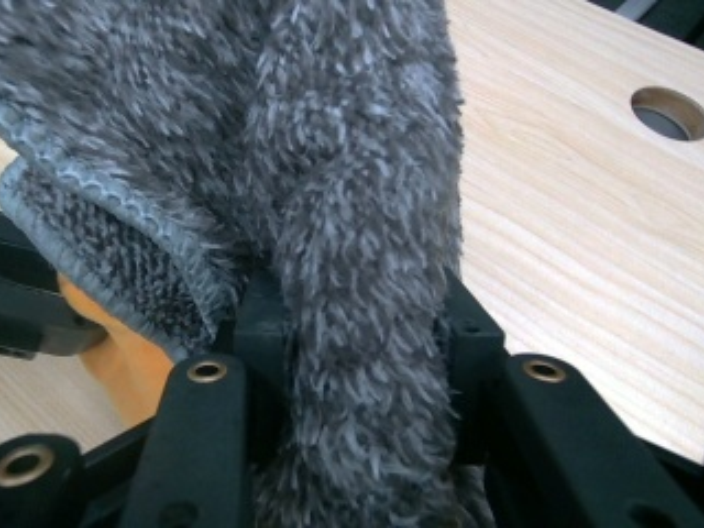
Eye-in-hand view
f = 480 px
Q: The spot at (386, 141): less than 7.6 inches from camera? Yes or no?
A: Yes.
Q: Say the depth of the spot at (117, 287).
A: 3.7 inches.
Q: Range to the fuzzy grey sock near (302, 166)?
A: 3.3 inches.
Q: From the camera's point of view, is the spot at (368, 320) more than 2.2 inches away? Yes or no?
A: Yes.
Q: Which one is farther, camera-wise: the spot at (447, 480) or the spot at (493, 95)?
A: The spot at (493, 95).
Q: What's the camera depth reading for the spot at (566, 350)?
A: 9.0 inches.
